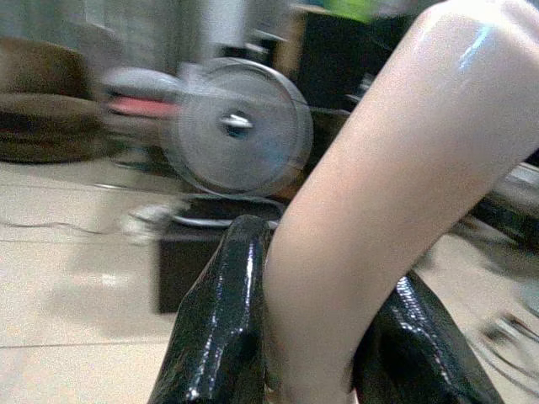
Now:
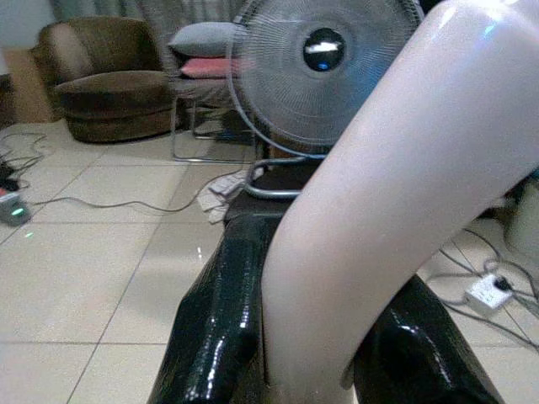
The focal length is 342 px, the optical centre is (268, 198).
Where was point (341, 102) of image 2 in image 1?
[247, 160]
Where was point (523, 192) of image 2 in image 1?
hidden
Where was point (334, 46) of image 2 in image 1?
[244, 122]
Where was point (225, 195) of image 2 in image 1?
[150, 222]
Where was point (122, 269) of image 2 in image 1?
[49, 284]
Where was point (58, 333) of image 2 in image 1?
out of view
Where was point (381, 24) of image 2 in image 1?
[277, 110]
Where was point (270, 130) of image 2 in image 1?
[194, 175]
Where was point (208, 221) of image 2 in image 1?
[135, 244]
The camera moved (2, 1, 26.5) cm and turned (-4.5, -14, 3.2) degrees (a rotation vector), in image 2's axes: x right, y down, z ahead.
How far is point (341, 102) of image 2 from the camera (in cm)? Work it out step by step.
In image 1: (247, 160)
Lens distortion: small
Corrected for the turn = (247, 160) rotated by (4.5, 14, -3.2) degrees = (329, 131)
Shift in y = 131 − 102 = 29 px
Pixels from centre = 131 − 198 = -67 px
Depth = (focal length × move down − pixels from centre × move ahead) ÷ shift = (342 × 1 − (-67) × 26.5) ÷ 29 = (342 − (-1775.5)) ÷ 29 = 2117.5 ÷ 29 = 73.0 cm
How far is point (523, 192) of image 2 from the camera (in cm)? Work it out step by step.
In image 1: hidden, so can't triangulate
Depth ≈ 96.6 cm
